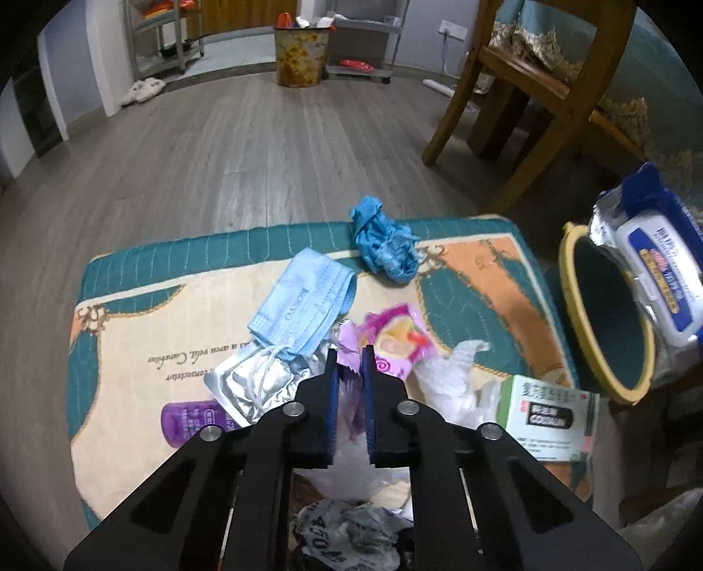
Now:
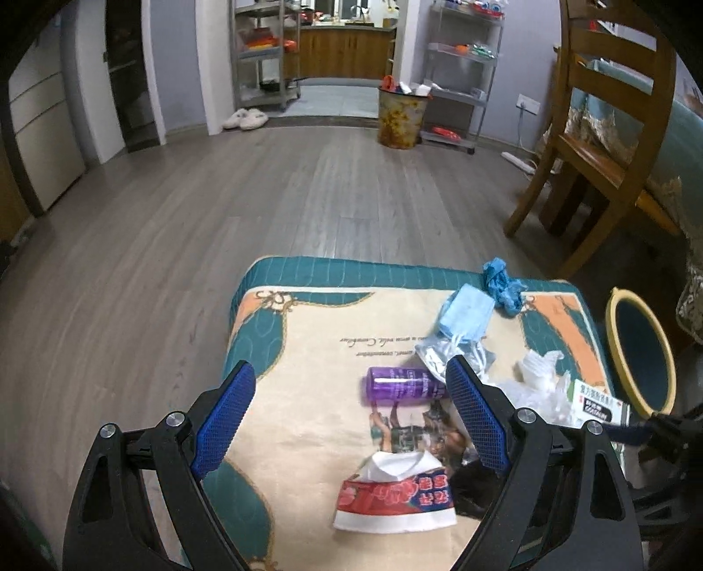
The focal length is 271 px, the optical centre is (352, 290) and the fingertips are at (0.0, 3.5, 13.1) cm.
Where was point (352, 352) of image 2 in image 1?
[161, 377]
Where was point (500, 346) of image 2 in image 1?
[381, 338]
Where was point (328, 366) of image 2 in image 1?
[135, 400]
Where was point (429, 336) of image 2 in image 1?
[250, 342]
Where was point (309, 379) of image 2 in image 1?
[115, 420]
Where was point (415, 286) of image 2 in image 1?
[241, 262]
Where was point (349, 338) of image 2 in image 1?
[157, 356]
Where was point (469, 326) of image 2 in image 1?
[302, 326]
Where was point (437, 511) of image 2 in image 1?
out of view
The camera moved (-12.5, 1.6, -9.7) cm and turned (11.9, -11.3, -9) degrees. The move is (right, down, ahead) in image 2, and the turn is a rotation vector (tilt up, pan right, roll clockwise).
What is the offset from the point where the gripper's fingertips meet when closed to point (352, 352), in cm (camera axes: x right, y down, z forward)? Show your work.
In image 1: (161, 377)
Lens distortion: too large to triangulate
Depth ≈ 27.0 cm
Right of the camera ≈ 0.0 cm
Down from the camera ≈ 6.4 cm
Offset = (right, down, depth) - fingertips = (0.0, 6.4, 27.0) - (0.0, 3.5, 13.1) = (0.0, 2.9, 13.9) cm
Between the fingers? no
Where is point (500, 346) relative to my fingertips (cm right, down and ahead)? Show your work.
In image 1: (381, 338)
Lens distortion: too large to triangulate
Depth ≈ 28.2 cm
Right of the camera ≈ 17.6 cm
Down from the camera ≈ 6.7 cm
Offset = (right, down, depth) - fingertips = (17.6, 6.7, 28.2) - (0.0, 3.5, 13.1) = (17.6, 3.2, 15.1) cm
Between the fingers? no
